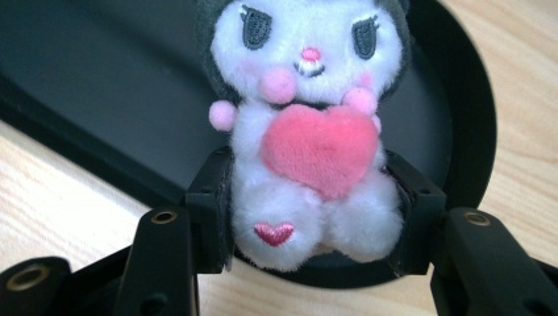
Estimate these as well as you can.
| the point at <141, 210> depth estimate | 5.7 in |
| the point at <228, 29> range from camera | 3.1 in |
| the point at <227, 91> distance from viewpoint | 3.4 in |
